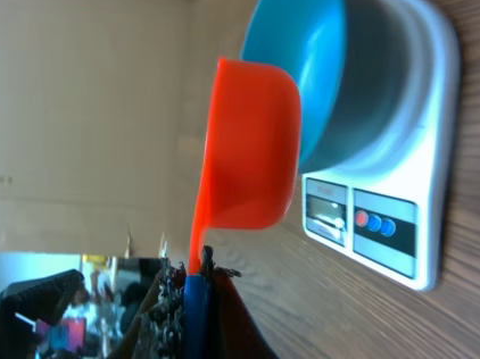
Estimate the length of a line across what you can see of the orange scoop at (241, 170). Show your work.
Real size ≈ 2.8 cm
Edges: (203, 165), (295, 179)
Size in pixels = √((295 − 203)² + (179 − 165)²) = 93 px
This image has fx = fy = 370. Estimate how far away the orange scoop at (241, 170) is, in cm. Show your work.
Depth = focal length × real size / size in pixels = 370 × 2.8 / 93 = 11.1 cm
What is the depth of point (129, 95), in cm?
102.7
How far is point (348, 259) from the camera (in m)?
0.341
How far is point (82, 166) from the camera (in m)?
1.017
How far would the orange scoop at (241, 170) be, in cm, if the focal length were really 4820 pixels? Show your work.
Depth = focal length × real size / size in pixels = 4820 × 2.8 / 93 = 145.1 cm
